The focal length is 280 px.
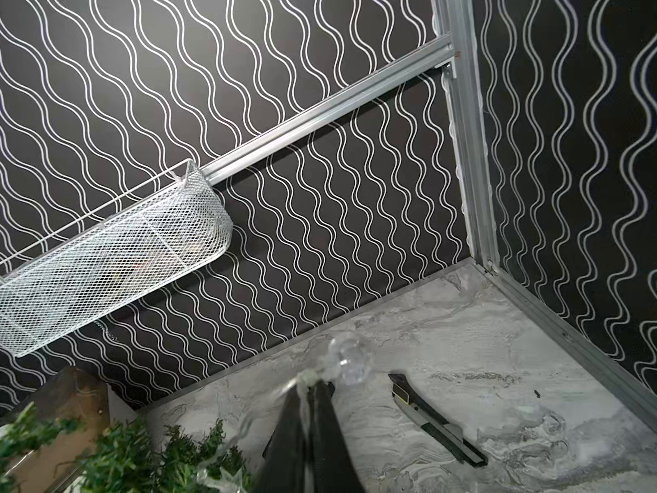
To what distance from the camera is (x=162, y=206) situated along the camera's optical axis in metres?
0.349

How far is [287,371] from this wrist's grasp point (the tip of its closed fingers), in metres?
0.535

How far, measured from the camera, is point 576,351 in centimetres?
42.9

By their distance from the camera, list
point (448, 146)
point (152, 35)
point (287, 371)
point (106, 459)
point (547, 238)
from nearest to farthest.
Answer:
point (106, 459) < point (152, 35) < point (547, 238) < point (448, 146) < point (287, 371)

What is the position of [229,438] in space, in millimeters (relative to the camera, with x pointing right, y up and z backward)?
(-189, -340, -519)

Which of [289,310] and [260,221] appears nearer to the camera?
[260,221]

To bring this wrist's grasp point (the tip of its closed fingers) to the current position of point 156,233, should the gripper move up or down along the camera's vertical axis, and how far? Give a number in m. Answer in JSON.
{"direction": "up", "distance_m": 0.066}

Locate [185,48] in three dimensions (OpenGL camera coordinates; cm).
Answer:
(-21.6, 27.7, -39.6)

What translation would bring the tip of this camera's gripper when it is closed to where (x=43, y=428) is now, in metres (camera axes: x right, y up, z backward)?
(-0.162, -0.050, -0.057)

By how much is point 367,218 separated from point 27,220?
63.2 centimetres

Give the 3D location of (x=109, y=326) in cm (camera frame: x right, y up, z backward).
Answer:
(-48.9, -16.6, -58.8)

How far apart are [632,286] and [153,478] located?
1.722 ft

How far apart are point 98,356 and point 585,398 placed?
0.901m

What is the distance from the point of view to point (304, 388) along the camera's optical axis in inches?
20.95

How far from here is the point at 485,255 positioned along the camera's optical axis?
626 mm

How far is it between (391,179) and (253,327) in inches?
17.33

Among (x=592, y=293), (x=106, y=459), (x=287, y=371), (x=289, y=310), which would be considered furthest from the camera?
(x=289, y=310)

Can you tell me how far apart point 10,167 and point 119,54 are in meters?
0.266

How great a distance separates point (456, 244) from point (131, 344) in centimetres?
77.6

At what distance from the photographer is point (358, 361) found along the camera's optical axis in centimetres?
54.1

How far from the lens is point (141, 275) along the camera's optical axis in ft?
1.292

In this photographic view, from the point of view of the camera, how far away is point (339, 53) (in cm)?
43.2

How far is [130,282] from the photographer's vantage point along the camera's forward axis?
15.59 inches

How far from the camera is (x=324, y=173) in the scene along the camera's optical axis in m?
0.517

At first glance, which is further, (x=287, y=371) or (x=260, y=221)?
(x=287, y=371)

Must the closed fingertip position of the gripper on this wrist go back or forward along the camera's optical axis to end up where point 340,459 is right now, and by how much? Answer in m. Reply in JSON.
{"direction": "back", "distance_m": 0.032}

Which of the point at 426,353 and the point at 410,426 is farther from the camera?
the point at 426,353
